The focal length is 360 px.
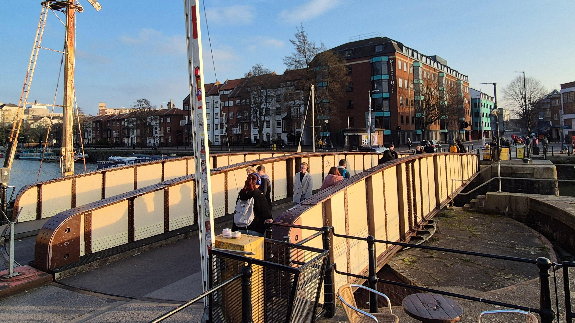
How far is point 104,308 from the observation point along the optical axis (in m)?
4.54

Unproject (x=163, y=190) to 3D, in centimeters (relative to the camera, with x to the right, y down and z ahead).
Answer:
(-268, 64, 780)

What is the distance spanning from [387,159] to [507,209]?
23.1 ft

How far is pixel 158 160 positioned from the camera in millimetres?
12055

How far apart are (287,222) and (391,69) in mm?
56619

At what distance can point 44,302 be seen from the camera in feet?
15.6

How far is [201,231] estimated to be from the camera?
3824 mm

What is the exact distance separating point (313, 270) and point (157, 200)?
522cm

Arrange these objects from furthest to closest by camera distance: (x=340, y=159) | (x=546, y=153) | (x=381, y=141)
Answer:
(x=381, y=141) → (x=546, y=153) → (x=340, y=159)

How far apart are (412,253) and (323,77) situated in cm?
4055

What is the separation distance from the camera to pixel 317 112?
4834 centimetres

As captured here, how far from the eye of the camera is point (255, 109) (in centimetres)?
6300

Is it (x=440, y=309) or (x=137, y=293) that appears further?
(x=137, y=293)

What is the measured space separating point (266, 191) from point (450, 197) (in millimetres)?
10795

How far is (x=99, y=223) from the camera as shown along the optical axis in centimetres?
646

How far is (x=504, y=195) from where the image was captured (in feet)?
50.7

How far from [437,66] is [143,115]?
61.9 m

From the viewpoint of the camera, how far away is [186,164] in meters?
13.1

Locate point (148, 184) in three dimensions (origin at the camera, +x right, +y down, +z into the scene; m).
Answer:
(-4.51, 0.74, 11.66)

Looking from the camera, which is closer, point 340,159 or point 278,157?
point 278,157

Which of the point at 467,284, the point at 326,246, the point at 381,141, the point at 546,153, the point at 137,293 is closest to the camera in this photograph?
the point at 326,246

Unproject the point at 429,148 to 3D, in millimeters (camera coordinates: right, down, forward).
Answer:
(6311, -590, 16031)

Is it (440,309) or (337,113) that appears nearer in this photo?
(440,309)
